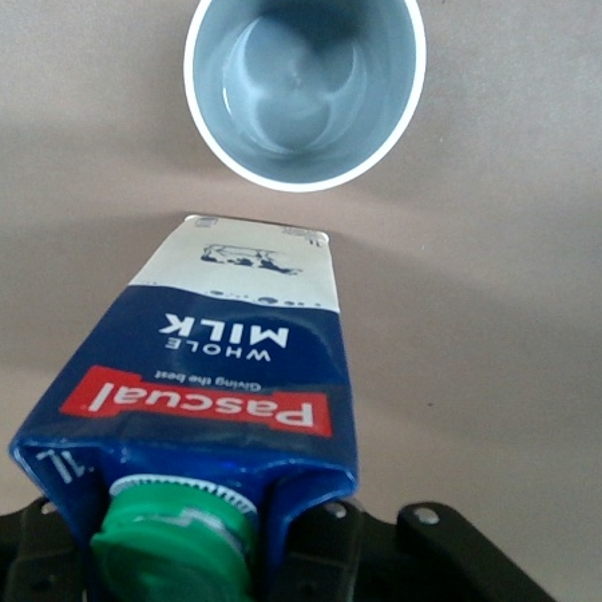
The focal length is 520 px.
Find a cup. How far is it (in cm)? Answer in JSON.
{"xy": [307, 54], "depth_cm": 24.7}
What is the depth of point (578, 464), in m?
0.311
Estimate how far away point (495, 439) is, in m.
0.311
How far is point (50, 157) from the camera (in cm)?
28.1
